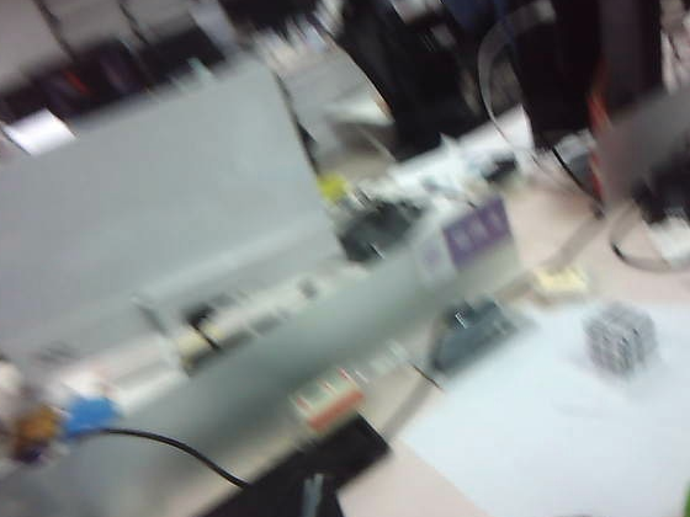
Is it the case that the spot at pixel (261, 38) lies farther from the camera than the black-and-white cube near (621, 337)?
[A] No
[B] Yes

B

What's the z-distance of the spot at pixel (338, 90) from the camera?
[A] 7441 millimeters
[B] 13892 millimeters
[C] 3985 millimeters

C

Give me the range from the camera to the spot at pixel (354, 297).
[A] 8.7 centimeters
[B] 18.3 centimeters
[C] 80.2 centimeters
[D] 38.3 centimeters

C

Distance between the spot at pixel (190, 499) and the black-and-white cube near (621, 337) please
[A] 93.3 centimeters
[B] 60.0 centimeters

B

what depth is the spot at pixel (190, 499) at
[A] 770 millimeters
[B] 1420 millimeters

A

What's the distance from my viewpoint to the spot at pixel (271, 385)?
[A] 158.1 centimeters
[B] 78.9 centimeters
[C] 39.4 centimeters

B

